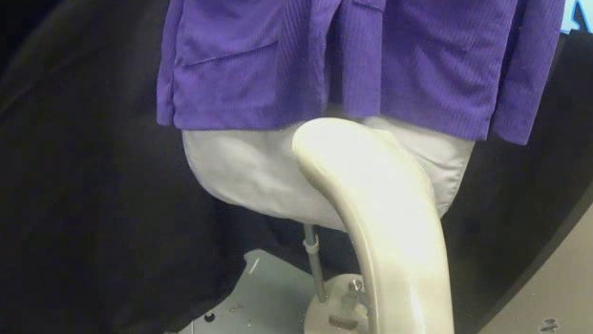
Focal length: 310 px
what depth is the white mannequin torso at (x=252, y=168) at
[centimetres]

34.7 cm

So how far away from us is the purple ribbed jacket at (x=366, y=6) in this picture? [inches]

7.7 in

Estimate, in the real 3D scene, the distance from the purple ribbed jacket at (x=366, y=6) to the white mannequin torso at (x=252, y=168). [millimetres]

220 mm

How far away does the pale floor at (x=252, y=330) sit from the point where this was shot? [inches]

41.4 in

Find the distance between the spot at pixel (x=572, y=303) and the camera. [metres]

0.269 m

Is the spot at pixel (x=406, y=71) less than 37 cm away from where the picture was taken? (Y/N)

Y

